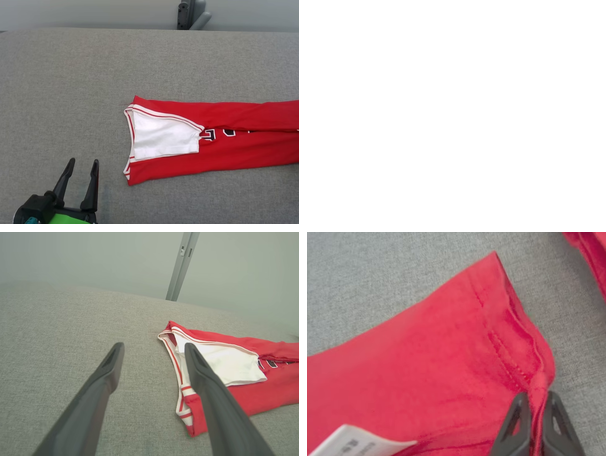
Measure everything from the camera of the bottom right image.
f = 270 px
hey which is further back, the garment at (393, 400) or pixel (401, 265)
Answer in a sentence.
My answer is pixel (401, 265).
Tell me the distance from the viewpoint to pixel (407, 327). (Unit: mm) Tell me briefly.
161 millimeters from the camera.
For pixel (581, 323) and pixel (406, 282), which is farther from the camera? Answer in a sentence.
I'd go with pixel (406, 282).
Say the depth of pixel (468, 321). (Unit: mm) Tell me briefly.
Around 143 millimeters.
